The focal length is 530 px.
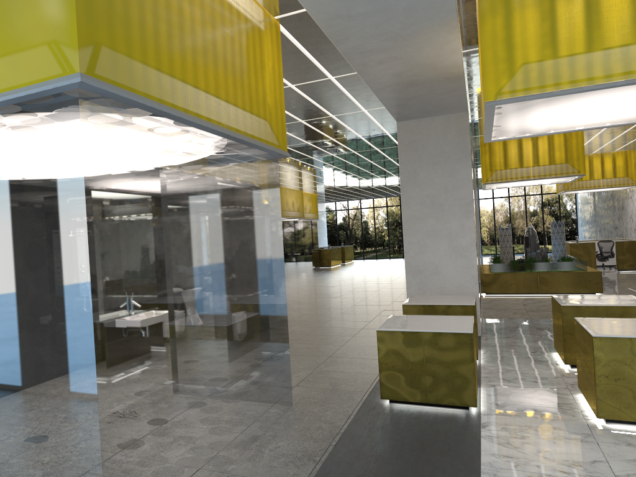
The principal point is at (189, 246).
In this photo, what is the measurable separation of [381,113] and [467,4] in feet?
22.9

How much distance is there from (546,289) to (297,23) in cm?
1613

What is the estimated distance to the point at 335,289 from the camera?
25151 millimetres

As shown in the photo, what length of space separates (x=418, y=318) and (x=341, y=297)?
13396mm

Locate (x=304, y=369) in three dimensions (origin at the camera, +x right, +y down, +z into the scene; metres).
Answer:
(2.27, 2.42, 10.45)

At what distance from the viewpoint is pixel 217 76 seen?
6.11 meters

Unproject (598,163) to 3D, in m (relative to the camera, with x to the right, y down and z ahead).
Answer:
(20.40, -4.16, 26.40)

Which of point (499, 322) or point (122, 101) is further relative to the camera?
point (499, 322)

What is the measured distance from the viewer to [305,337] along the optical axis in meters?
13.7

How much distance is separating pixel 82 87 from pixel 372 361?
8.84 metres

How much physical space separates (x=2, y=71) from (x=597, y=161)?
31201 millimetres

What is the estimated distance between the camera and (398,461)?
6019mm

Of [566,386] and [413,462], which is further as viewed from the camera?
[566,386]

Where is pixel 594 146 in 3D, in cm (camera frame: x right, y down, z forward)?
(1829, -450, 2393)

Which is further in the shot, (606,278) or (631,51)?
(606,278)

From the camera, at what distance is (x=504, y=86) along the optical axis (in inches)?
259

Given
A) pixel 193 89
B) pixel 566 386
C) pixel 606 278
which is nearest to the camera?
pixel 193 89

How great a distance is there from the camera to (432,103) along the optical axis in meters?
11.6

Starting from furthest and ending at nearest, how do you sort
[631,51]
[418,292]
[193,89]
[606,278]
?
[606,278]
[418,292]
[631,51]
[193,89]

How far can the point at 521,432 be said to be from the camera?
21.8 ft

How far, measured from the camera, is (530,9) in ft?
21.0

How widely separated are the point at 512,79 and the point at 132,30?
486cm

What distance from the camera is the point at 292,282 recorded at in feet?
99.3
